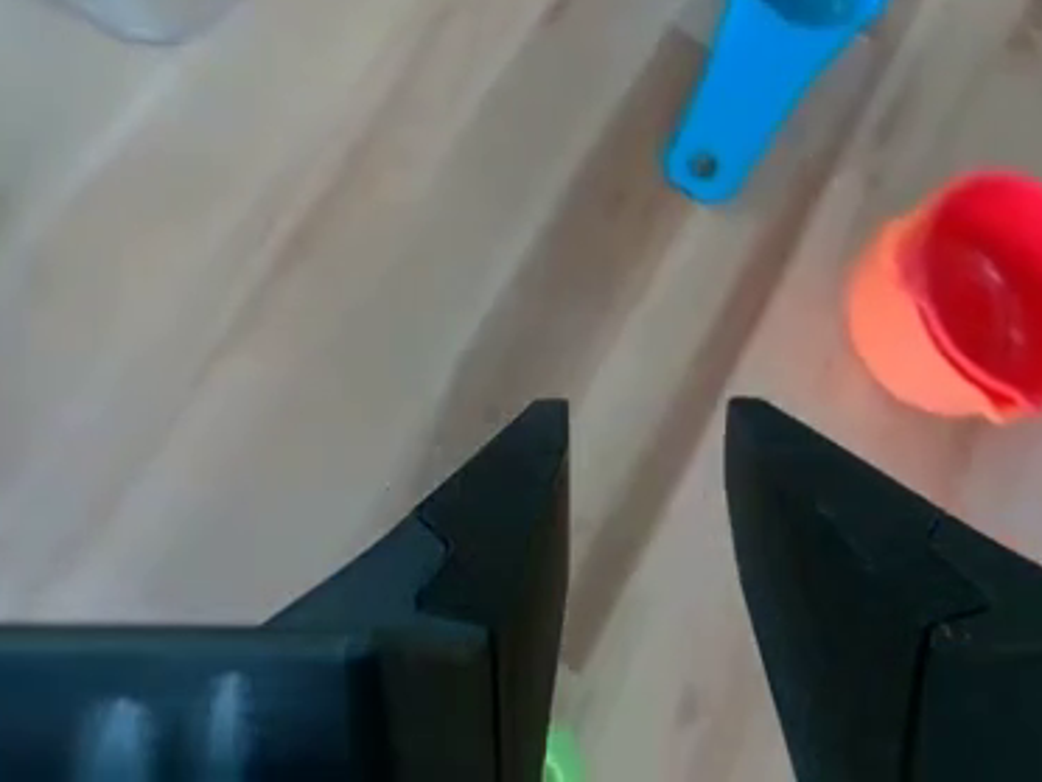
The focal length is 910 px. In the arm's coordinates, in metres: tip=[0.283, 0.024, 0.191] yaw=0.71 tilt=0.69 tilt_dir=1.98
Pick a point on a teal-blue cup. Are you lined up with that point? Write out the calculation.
Teal-blue cup: at (780, 15)
Going straight down, the gripper lands at: (461, 524)
Error right in the picture ≈ 0.111 m
Error up in the picture ≈ 0.189 m
Picture right, in the arm's axes = (cos(yaw), sin(yaw)) = (cos(0.71), sin(0.71)) = (0.758, 0.652)
Picture up, in the arm's axes = (-sin(yaw), cos(yaw)) = (-0.652, 0.758)
Move = error right × picture right + error up × picture up = 0.111 × (0.758, 0.652) + 0.189 × (-0.652, 0.758) = (-0.039, 0.216) m
Target = tip + move = (0.283, 0.024) + (-0.039, 0.216) = (0.244, 0.240) m
Distance to move = √((-0.039)² + 0.216²) = 0.219 m
Lined up (within 0.02 m)? 0.219 ≥ 0.02, so no
